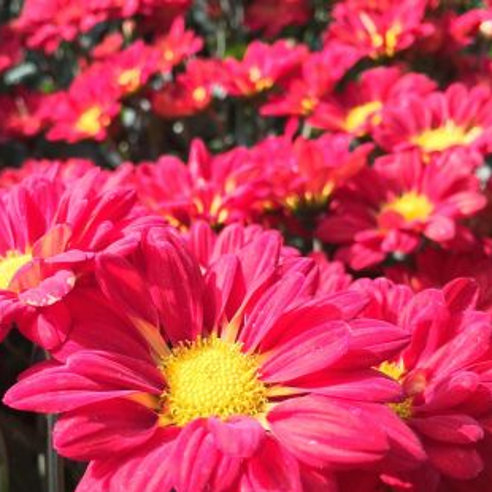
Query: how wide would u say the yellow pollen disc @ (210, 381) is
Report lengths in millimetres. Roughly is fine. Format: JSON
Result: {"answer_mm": 16}
